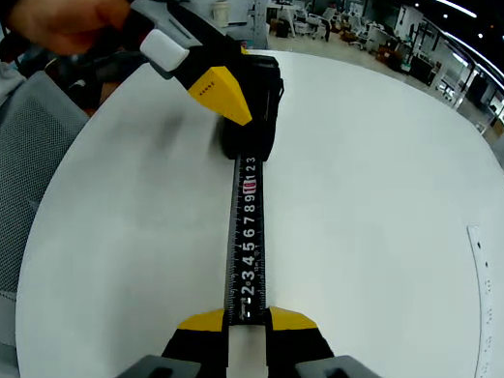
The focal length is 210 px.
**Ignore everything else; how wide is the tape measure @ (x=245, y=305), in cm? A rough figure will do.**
2

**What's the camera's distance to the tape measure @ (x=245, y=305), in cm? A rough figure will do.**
11

